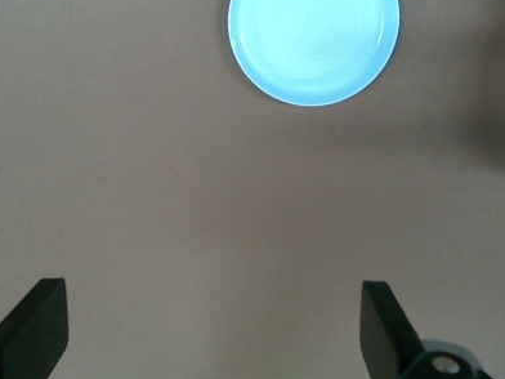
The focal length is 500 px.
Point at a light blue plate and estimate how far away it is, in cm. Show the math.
Pixel: (313, 5)
Edge pixels: (228, 19), (398, 19)
Apparent size = 398 − 228 = 170 px
Real size ≈ 18.5 cm
Distance = focal length × real size / apparent size = 500 × 18.5 / 170 = 54.4 cm
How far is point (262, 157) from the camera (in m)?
0.600
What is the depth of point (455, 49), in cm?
56.7
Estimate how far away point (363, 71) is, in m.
0.562
